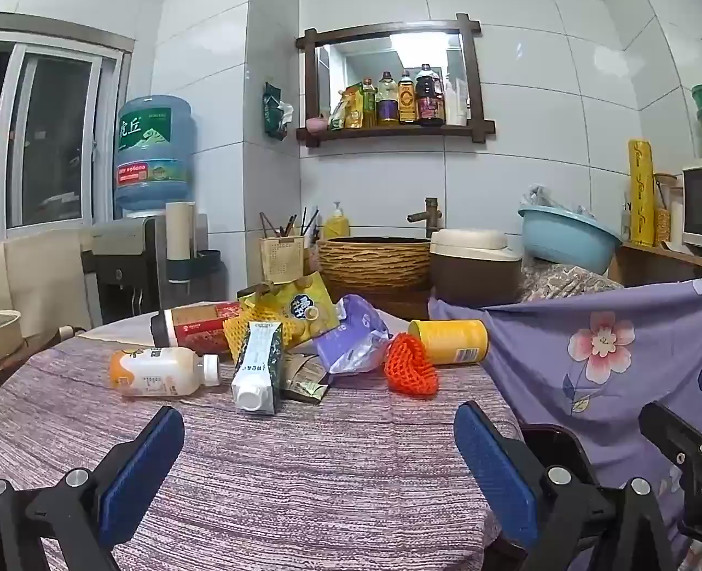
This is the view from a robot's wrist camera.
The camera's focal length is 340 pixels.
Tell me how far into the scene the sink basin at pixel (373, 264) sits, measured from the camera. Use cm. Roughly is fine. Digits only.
89

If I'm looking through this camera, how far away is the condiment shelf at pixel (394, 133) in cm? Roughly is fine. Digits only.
116

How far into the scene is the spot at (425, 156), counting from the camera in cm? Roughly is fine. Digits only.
119

